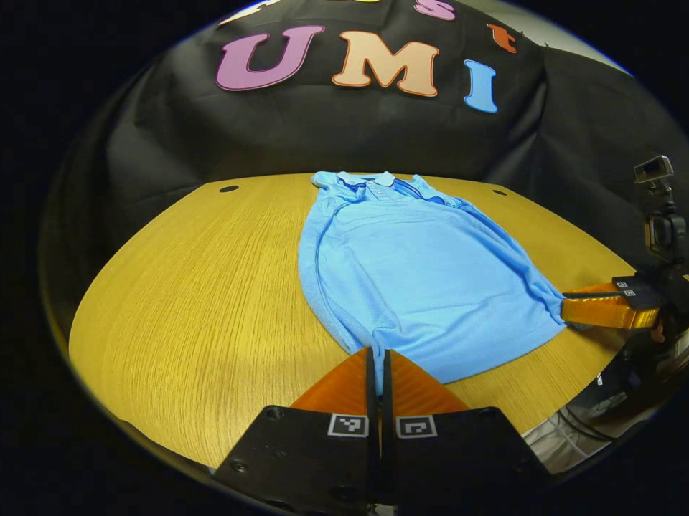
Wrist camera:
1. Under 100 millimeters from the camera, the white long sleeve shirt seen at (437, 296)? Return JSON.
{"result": null}
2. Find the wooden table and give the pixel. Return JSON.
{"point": [194, 301]}
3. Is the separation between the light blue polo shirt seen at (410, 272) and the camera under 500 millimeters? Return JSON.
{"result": true}
